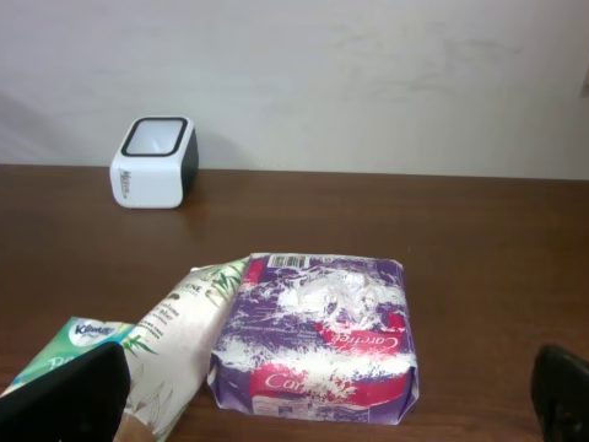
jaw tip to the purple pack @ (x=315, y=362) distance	15 cm
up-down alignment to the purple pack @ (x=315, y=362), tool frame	down 11 cm
